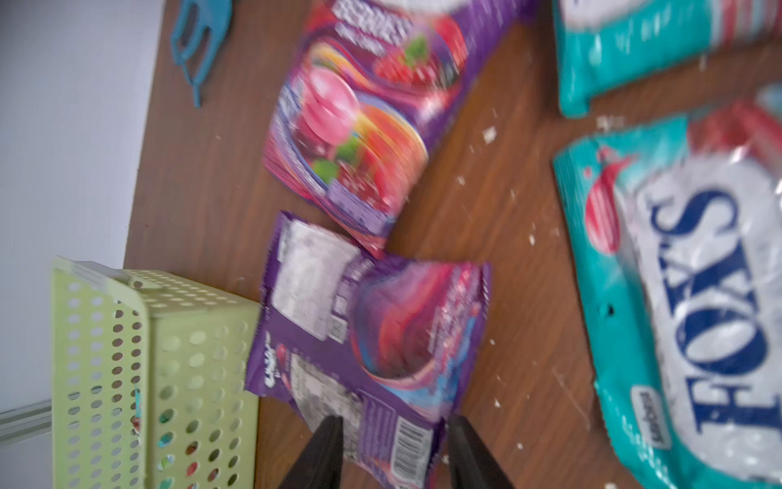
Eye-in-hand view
Is the gap between the fingertips and the purple bag seen at 373,334 smaller than 80 millimetres? (Y/N) Y
